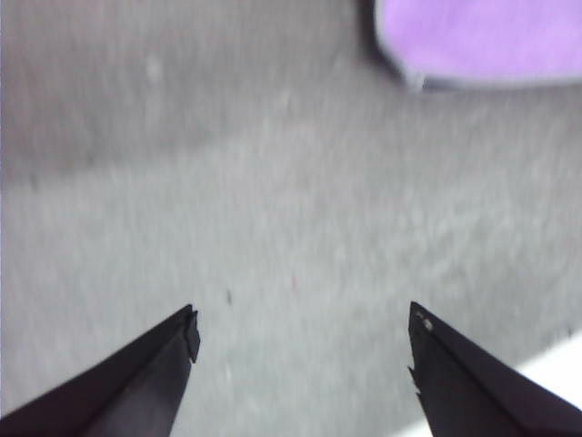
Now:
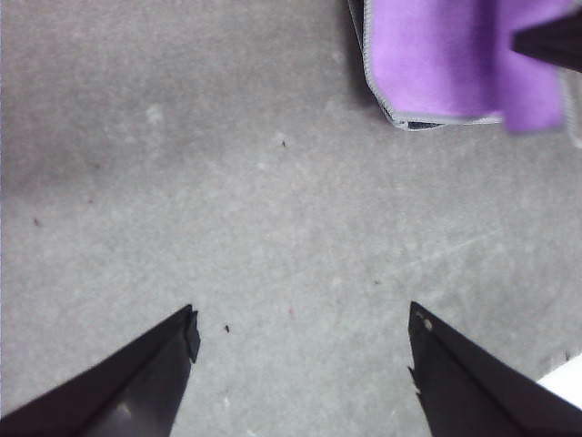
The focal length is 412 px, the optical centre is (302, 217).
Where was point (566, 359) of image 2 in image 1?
[569, 335]
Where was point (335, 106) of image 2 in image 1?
[343, 64]
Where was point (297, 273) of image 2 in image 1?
[301, 242]
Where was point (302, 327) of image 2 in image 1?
[305, 297]
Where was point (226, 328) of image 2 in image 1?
[229, 297]
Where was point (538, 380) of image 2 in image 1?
[540, 354]
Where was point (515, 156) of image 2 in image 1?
[527, 126]
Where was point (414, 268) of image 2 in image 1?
[419, 239]
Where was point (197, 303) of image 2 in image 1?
[198, 271]
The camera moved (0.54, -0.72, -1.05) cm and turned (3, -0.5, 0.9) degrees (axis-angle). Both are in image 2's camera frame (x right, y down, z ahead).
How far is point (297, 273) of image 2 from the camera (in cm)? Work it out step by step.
In image 1: (301, 242)
Lens distortion: small
Corrected for the turn = (301, 242) rotated by (-3, 0.5, -0.9) degrees = (305, 264)
Disparity in y = 264 - 273 = -9 px, too small to triangulate
Estimated depth: about 28.4 cm
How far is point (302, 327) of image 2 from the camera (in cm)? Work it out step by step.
In image 1: (305, 297)
Lens distortion: small
Corrected for the turn = (305, 297) rotated by (-3, 0.5, -0.9) degrees = (310, 320)
Disparity in x = 310 - 302 = 8 px, too small to triangulate
Estimated depth: about 28.8 cm
